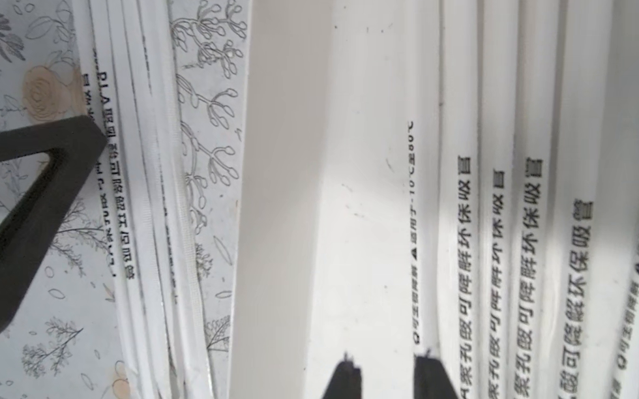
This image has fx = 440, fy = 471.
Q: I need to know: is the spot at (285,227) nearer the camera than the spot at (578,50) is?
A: No.
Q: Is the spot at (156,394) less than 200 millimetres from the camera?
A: No.
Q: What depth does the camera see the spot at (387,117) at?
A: It's roughly 155 millimetres from the lens.
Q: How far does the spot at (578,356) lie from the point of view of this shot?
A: Roughly 140 millimetres.
